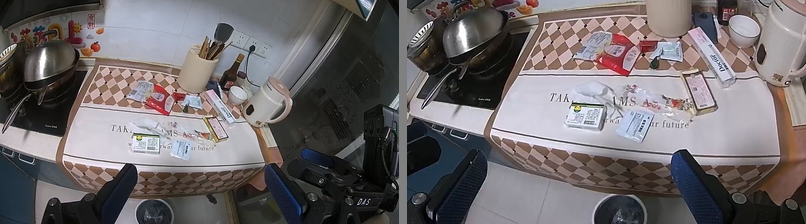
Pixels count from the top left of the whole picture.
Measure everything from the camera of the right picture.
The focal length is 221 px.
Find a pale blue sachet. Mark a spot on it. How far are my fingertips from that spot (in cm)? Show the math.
Where the fingertips would meet: pixel (580, 149), depth ≈ 12.9 cm
Pale blue sachet: pixel (634, 126), depth ≈ 53.9 cm
Ahead = object depth - fingertip depth = 53.9 - 12.9 = 41.0 cm
Right of the fingertips ≈ 13.9 cm
Down from the fingertips ≈ 5.8 cm
Straight-line distance = √(ahead² + right² + down²) = √(41.0² + 13.9² + 5.8²) = 43.7 cm
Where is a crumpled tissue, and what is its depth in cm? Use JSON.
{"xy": [593, 90], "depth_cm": 65.4}
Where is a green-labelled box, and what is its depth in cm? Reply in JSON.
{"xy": [585, 117], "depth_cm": 60.1}
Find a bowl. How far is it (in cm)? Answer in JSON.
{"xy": [744, 30], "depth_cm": 52.9}
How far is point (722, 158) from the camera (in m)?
0.408
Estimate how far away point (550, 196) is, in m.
1.277
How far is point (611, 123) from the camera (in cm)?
56.8
